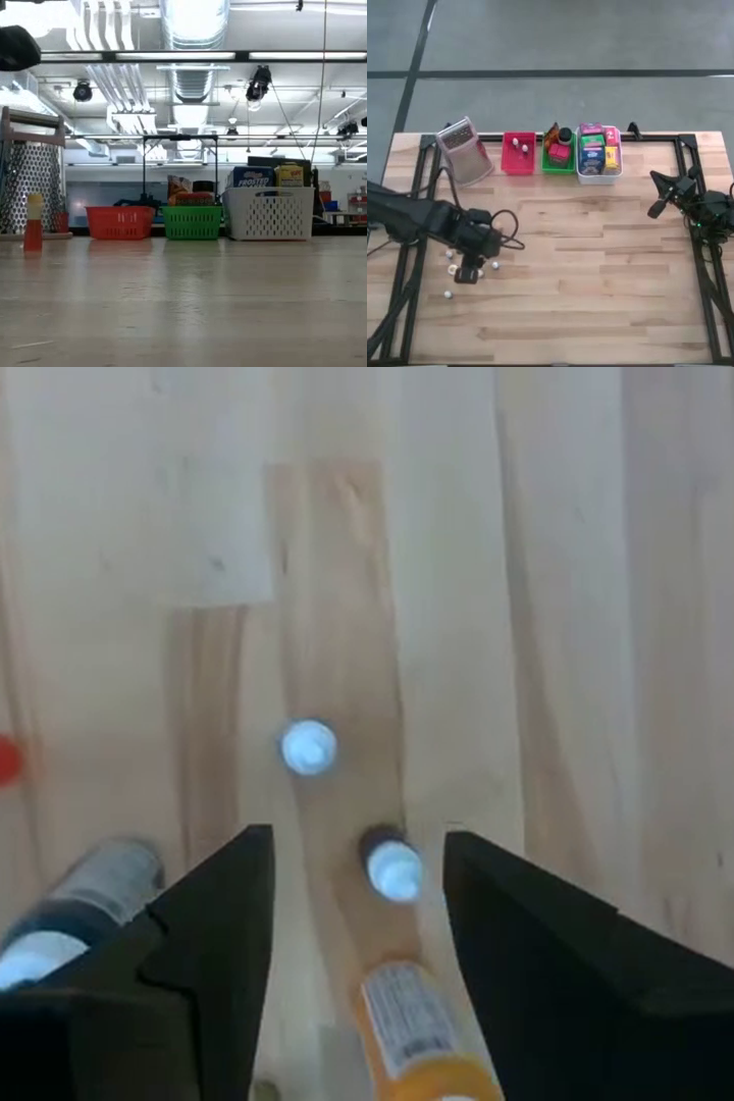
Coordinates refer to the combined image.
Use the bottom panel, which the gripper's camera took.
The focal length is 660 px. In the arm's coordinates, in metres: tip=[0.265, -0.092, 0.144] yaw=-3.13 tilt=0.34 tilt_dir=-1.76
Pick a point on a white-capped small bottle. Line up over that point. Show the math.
White-capped small bottle: at (394, 869)
Spot straight below the gripper: (303, 786)
Gap right in the image ~ 0.027 m
Gap up in the image ~ -0.024 m
Image right, in the arm's axes = (cos(yaw), sin(yaw)) = (cos(-3.13), sin(-3.13)) = (-1.000, -0.012)
Image up, in the arm's axes = (-sin(yaw), cos(yaw)) = (0.012, -1.000)
Move = gap right * image right + gap up * image up = 0.027 * (-1.000, -0.012) + (-0.024) * (0.012, -1.000) = (-0.027, 0.024) m
Target = tip + move = (0.265, -0.092) + (-0.027, 0.024) = (0.238, -0.068) m
Distance to move = sqrt((-0.027)**2 + 0.024**2) = 0.036 m
Already lined up (within 0.02 m)? 0.036 >= 0.02, so no
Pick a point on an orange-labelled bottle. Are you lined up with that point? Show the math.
Orange-labelled bottle: at (412, 1030)
Spot straight below the gripper: (303, 786)
Gap right in the image ~ 0.030 m
Gap up in the image ~ -0.073 m
Image right, in the arm's axes = (cos(yaw), sin(yaw)) = (cos(-3.13), sin(-3.13)) = (-1.000, -0.012)
Image up, in the arm's axes = (-sin(yaw), cos(yaw)) = (0.012, -1.000)
Move = gap right * image right + gap up * image up = 0.030 * (-1.000, -0.012) + (-0.073) * (0.012, -1.000) = (-0.031, 0.073) m
Target = tip + move = (0.265, -0.092) + (-0.031, 0.073) = (0.234, -0.019) m
Distance to move = sqrt((-0.031)**2 + 0.073**2) = 0.079 m
Lined up (within 0.02 m)? 0.079 >= 0.02, so no
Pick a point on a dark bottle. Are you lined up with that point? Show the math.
Dark bottle: at (78, 902)
Spot straight below the gripper: (303, 786)
Gap right in the image ~ -0.068 m
Gap up in the image ~ -0.027 m
Image right, in the arm's axes = (cos(yaw), sin(yaw)) = (cos(-3.13), sin(-3.13)) = (-1.000, -0.012)
Image up, in the arm's axes = (-sin(yaw), cos(yaw)) = (0.012, -1.000)
Move = gap right * image right + gap up * image up = -0.068 * (-1.000, -0.012) + (-0.027) * (0.012, -1.000) = (0.068, 0.028) m
Target = tip + move = (0.265, -0.092) + (0.068, 0.028) = (0.333, -0.064) m
Distance to move = sqrt(0.068**2 + 0.028**2) = 0.074 m
Lined up (within 0.02 m)? 0.074 >= 0.02, so no
